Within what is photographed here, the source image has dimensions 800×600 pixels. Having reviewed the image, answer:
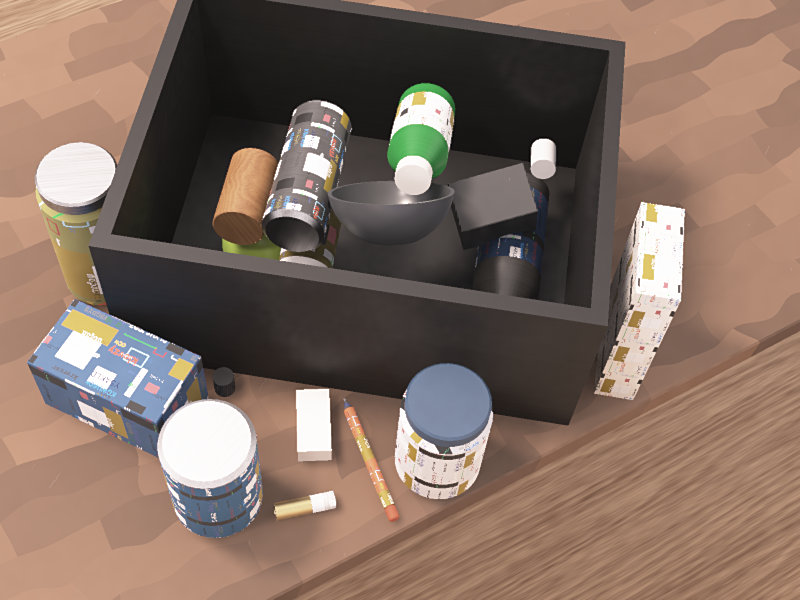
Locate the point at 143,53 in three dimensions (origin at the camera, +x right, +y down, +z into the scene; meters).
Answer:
(-0.271, -0.260, 1.228)

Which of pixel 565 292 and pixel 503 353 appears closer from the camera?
pixel 503 353

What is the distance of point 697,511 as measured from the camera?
1950 mm

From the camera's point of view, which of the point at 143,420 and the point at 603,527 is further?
the point at 603,527

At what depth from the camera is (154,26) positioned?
1249 mm

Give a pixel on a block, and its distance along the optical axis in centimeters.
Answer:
(313, 425), 98.5 centimeters

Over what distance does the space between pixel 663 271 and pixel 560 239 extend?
224 mm

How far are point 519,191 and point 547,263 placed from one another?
0.122 metres

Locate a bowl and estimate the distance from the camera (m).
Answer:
[390,217], 0.914 m

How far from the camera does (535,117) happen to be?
3.662 ft

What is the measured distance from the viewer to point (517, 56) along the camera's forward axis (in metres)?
1.052

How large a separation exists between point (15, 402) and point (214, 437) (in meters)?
0.231

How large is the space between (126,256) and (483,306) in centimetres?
27.7

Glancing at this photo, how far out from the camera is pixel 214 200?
44.35 inches

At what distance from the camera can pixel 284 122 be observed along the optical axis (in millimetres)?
1178

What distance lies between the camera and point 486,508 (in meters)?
1.933

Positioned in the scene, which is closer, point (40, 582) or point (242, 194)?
point (40, 582)

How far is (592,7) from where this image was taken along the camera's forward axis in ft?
4.262

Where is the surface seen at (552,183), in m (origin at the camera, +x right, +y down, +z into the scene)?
(0.152, -0.116, 1.159)
